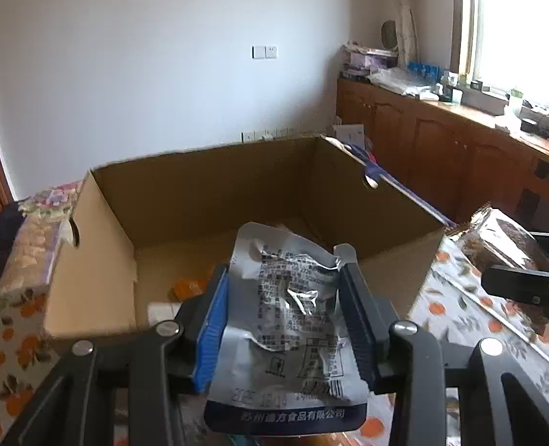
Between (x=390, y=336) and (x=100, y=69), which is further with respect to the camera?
(x=100, y=69)

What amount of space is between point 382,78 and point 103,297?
6.029 ft

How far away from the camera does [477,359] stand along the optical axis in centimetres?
6.2

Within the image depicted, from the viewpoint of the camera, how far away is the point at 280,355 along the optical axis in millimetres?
100

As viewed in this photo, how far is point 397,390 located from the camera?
66 millimetres

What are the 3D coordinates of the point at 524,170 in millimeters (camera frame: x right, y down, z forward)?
(1057, -192, 918)

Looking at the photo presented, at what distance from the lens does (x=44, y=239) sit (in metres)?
0.703

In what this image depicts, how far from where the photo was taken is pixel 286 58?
1.793 m

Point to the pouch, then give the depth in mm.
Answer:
(291, 310), 108 mm

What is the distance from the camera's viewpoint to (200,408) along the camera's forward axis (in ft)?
0.689

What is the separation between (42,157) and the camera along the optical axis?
149.6cm

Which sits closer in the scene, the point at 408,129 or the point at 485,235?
the point at 485,235

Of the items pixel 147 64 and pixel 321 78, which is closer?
pixel 147 64

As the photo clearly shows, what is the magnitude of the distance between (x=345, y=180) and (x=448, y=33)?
5.928ft

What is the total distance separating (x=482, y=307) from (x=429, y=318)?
0.263 feet

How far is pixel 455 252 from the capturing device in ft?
1.201

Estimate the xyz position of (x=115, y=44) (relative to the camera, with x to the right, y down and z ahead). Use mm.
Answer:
(-964, -1020, 1343)

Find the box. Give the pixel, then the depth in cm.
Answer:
(214, 185), 36.5 cm

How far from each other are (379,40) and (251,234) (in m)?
2.437
